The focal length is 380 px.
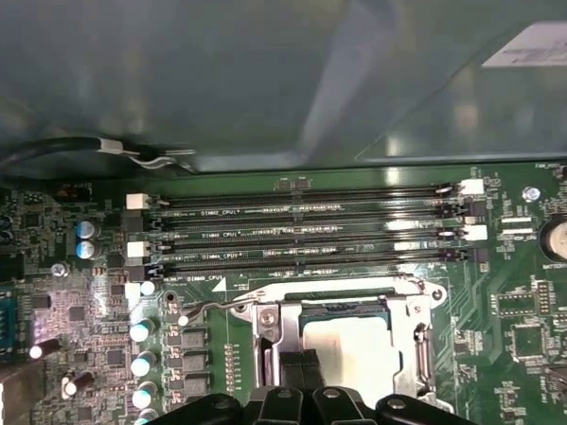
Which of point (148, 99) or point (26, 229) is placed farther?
point (26, 229)

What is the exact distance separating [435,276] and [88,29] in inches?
6.69

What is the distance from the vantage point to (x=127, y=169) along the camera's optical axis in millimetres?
164

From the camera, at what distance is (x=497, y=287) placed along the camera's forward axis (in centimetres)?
18.3

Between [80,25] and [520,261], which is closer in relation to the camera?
[80,25]

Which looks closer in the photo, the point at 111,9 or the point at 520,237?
the point at 111,9

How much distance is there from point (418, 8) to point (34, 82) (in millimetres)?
83

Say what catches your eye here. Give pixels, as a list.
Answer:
- thin wire lever (192,314)

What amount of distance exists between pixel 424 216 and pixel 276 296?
0.080 metres

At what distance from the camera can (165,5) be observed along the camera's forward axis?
62 millimetres

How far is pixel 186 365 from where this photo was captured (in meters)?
0.163

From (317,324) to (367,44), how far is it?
125 mm

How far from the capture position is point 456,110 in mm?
111

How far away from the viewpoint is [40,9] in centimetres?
6.1

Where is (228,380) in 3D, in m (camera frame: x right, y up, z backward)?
(-0.025, -0.077, -0.171)

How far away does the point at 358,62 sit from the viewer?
8.2 cm

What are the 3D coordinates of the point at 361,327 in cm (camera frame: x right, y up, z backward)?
(3.5, -5.2, -16.9)

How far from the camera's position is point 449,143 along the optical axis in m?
0.151
